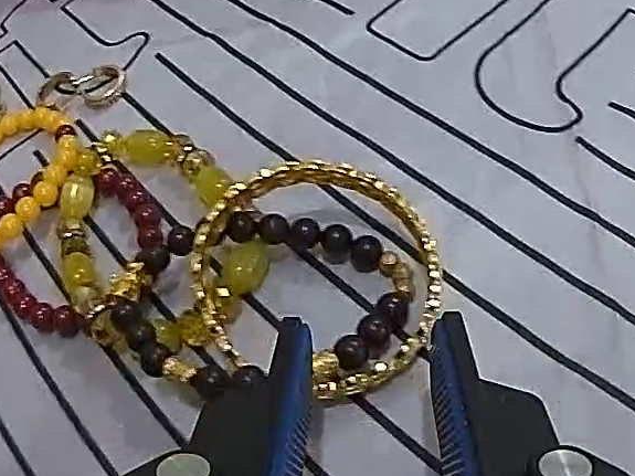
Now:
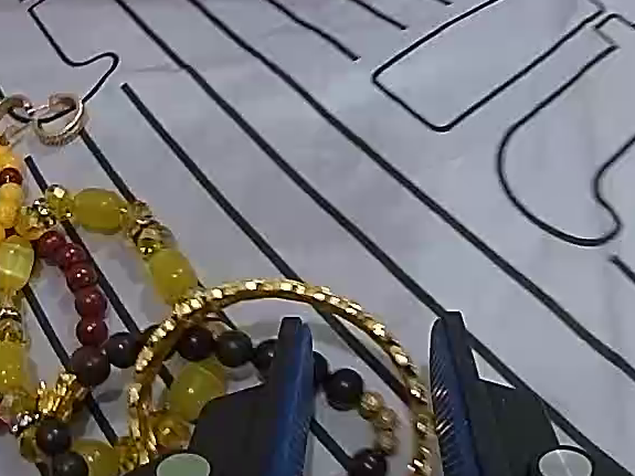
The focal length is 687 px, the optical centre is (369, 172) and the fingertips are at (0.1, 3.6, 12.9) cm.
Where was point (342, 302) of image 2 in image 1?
[360, 177]
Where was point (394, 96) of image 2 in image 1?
[386, 39]
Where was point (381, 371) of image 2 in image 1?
[395, 238]
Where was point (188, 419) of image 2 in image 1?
[239, 293]
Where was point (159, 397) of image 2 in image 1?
[212, 280]
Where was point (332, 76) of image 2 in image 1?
[334, 29]
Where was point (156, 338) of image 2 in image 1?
[206, 228]
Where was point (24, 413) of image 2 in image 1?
[98, 303]
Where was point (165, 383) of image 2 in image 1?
[215, 270]
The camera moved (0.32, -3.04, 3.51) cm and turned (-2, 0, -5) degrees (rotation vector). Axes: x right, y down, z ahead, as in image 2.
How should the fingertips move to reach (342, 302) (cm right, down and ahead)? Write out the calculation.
Same point in image 1: (360, 177)
Lens distortion: small
Without the rotation = (360, 177) rotated by (2, 0, 5) degrees = (361, 152)
Disparity in y = 152 - 302 = -150 px
Pixels from centre = 152 - 172 = -20 px
Depth = (focal length * move down - pixels from centre * move ahead) / disparity = (687 * (-3.04) - (-20) * 3.51) / (-150) = (-2088.48 - (-70.2)) / (-150) = -2018.28 / (-150) = 13.5 cm
Right of the camera = (x - centre x) * depth / focal length = (342 - 369) * 13.5 / 687 = -0.5 cm
Down from the camera = (y - centre y) * depth / focal length = (302 - 172) * 13.5 / 687 = 2.6 cm
From the fingertips = (right, down, depth) - fingertips = (-0.5, 2.6, 13.5) - (0.1, 3.6, 12.9) = (-0.6, -1.0, 0.6) cm
Is that point where the fingertips would close? maybe
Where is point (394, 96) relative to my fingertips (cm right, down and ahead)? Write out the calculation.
Same point in image 1: (386, 39)
Lens distortion: small
Without the rotation = (386, 39) rotated by (2, 0, 5) degrees = (399, 16)
Disparity in y = 16 - 96 = -80 px
Pixels from centre = 16 - 172 = -156 px
Depth = (focal length * move down - pixels from centre * move ahead) / disparity = (687 * (-3.04) - (-156) * 3.51) / (-80) = (-2088.48 - (-547.56)) / (-80) = -1540.92 / (-80) = 19.3 cm
Right of the camera = (x - centre x) * depth / focal length = (394 - 369) * 19.3 / 687 = 0.7 cm
Down from the camera = (y - centre y) * depth / focal length = (96 - 172) * 19.3 / 687 = -2.1 cm
From the fingertips = (right, down, depth) - fingertips = (0.7, -2.1, 19.3) - (0.1, 3.6, 12.9) = (0.6, -5.7, 6.4) cm
Is that point where the fingertips would close? no
